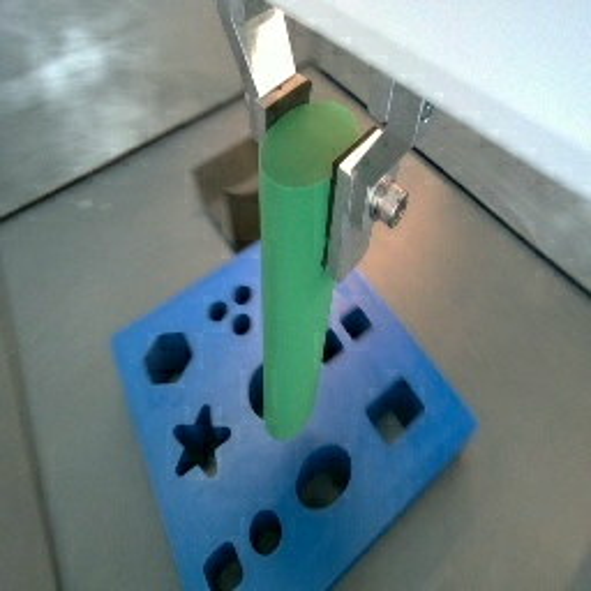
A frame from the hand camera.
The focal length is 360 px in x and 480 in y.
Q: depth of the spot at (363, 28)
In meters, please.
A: The depth is 0.079 meters.
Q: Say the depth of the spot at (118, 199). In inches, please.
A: About 19.7 inches.
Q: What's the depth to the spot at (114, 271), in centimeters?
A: 43.7 centimeters, roughly.
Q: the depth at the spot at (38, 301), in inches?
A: Estimated at 16.5 inches.
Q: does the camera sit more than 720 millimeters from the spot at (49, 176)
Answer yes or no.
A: no
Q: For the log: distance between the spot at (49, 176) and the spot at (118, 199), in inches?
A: Roughly 4.0 inches in a straight line.
